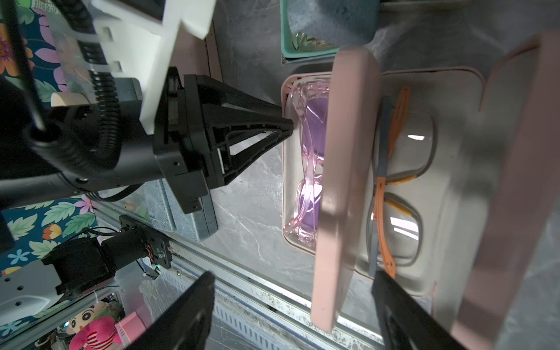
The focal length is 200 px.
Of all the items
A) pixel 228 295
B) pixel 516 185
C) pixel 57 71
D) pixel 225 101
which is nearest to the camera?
pixel 516 185

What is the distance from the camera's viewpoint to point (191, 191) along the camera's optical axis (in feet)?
0.441

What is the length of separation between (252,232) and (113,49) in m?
0.222

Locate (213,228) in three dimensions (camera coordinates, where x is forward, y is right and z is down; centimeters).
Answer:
(30.0, -11.1, 8.2)

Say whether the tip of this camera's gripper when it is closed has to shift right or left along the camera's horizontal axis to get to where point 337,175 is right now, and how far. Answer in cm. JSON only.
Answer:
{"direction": "right", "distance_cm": 2.6}

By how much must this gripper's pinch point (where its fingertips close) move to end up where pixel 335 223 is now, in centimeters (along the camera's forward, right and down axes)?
(1.0, 2.6, -2.5)

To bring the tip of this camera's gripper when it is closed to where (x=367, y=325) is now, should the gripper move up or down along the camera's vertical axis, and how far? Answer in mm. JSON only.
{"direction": "down", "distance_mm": 104}

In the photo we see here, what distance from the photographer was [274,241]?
0.250 meters

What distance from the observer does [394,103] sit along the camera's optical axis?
0.148m

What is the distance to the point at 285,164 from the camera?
0.209 metres

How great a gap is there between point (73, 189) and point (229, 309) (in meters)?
0.304

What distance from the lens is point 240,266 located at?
0.303 meters

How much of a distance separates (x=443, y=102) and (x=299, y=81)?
4.44 inches

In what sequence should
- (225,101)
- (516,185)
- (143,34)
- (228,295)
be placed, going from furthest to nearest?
(228,295)
(225,101)
(143,34)
(516,185)

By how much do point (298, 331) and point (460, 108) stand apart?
0.295 metres

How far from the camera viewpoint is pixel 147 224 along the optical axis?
44.6 centimetres

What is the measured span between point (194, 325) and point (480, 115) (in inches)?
7.72

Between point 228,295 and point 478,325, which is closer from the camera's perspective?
point 478,325

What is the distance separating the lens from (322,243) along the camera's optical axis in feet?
0.364

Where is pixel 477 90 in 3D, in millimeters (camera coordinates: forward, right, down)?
(127, 124, -49)

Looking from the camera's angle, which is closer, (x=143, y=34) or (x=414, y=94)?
(x=143, y=34)

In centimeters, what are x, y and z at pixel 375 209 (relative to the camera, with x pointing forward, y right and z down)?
(15.6, 7.1, 2.8)

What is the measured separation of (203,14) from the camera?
9.1 centimetres

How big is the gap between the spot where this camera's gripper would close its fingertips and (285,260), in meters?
0.162

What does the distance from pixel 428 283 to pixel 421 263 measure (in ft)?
0.060

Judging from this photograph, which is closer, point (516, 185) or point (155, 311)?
point (516, 185)

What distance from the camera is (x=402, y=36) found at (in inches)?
5.49
